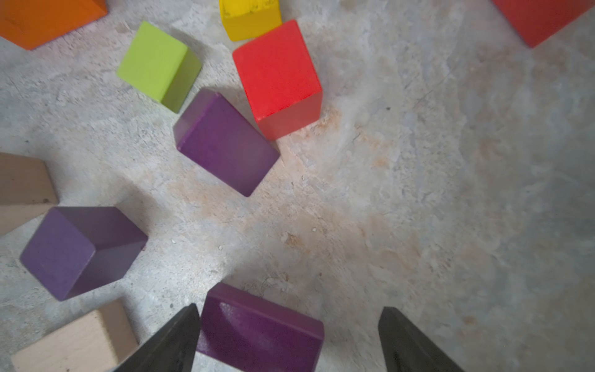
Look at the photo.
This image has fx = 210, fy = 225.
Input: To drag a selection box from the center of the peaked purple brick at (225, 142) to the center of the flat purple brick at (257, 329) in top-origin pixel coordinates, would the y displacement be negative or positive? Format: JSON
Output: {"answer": "positive"}
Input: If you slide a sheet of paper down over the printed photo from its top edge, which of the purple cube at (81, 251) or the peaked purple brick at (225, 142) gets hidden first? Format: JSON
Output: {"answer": "the peaked purple brick"}
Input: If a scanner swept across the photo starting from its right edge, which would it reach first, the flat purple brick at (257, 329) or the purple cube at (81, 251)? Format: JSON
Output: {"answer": "the flat purple brick"}
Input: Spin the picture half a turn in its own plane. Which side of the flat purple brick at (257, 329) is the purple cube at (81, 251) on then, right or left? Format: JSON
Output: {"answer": "right"}
